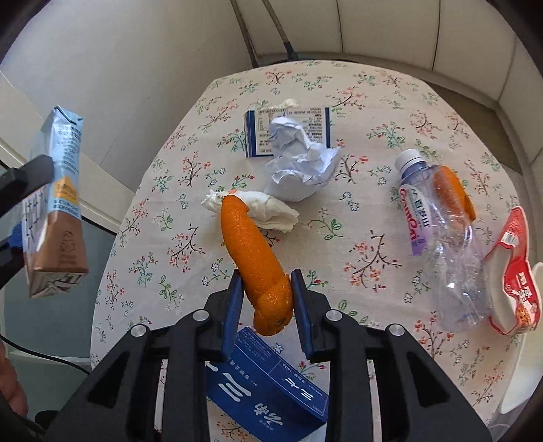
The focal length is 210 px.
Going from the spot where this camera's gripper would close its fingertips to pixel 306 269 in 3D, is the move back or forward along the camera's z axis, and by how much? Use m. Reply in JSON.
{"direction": "forward", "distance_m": 0.059}

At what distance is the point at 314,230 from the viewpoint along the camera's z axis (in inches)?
7.89

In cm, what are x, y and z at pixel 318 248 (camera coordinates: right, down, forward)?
(4.8, 2.2, 19.3)

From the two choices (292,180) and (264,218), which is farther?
(264,218)

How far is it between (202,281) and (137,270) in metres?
0.111

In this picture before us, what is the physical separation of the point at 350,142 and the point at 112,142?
18.19 inches

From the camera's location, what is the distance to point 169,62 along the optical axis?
0.388m

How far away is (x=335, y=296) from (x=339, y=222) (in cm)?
7.1

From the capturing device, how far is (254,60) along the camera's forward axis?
2.037ft

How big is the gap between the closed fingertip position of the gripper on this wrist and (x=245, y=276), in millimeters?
27

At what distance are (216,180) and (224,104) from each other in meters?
0.167

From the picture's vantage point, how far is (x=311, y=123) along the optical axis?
0.203m

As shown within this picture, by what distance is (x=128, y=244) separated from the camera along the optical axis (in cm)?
26.1

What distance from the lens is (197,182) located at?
26.4 cm

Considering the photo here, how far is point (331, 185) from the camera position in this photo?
0.213 metres

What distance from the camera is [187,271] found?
0.219 meters

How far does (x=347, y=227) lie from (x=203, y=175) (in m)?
0.191

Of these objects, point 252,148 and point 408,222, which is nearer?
point 408,222

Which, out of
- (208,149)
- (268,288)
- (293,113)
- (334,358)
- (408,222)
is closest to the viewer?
(334,358)

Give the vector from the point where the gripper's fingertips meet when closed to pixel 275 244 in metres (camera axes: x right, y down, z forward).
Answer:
(0.006, -0.018, 0.076)

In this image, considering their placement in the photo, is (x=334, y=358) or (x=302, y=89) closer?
(x=334, y=358)

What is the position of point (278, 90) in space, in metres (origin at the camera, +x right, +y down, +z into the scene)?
(0.018, -0.214, 0.284)

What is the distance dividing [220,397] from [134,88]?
1.887 feet

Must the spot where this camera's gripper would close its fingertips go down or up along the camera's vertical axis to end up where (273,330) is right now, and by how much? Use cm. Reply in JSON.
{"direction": "down", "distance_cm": 2.1}

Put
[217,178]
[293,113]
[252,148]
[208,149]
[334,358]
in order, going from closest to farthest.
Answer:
[334,358], [293,113], [252,148], [217,178], [208,149]

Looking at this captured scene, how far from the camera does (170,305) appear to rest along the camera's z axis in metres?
0.210

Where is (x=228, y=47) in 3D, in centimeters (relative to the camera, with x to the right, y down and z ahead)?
(-14.4, -65.0, 55.1)
